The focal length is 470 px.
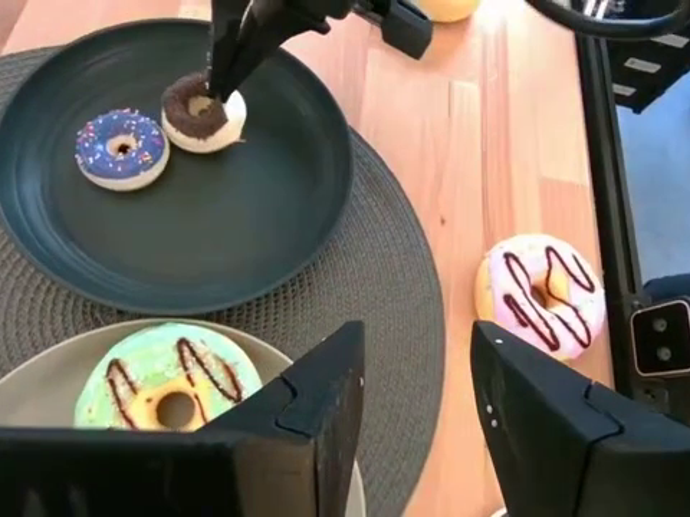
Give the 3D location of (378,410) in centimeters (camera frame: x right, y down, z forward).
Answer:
(1.9, 8.6, 26.1)

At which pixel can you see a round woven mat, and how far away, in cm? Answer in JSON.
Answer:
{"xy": [391, 331], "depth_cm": 28.1}

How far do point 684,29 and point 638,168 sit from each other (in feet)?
4.20

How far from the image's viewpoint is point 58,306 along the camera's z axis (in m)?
0.25

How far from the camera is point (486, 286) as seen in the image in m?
0.28

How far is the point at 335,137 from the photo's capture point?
1.006ft

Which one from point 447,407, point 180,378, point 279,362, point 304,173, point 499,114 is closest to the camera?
point 180,378

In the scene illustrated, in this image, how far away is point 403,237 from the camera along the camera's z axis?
308 mm

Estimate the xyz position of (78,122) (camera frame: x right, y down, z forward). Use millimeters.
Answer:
(-160, -82, 286)

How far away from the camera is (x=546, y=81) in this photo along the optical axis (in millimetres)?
394

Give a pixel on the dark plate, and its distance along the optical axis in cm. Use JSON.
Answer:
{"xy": [233, 216], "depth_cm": 28.8}

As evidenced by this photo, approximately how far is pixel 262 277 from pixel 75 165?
0.13m

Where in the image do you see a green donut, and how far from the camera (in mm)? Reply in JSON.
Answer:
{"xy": [168, 381], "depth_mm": 216}

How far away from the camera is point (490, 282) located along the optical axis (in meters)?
0.28

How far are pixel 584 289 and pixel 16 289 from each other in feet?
1.07

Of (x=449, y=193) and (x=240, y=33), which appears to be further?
(x=449, y=193)

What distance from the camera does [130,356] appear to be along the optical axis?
216mm

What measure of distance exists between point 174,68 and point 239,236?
4.97 inches

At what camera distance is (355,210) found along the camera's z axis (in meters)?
0.31

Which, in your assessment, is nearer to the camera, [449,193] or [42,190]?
[42,190]
